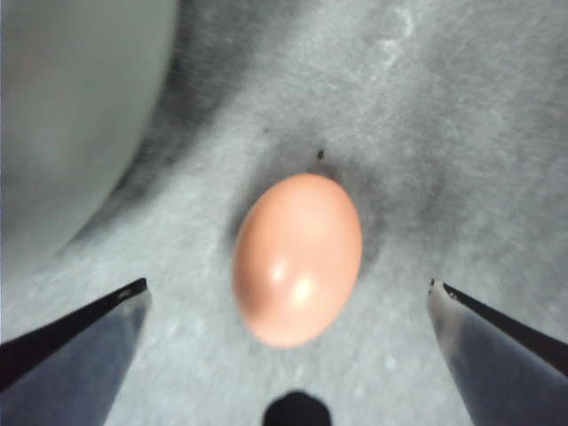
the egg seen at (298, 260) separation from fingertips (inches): 0.4
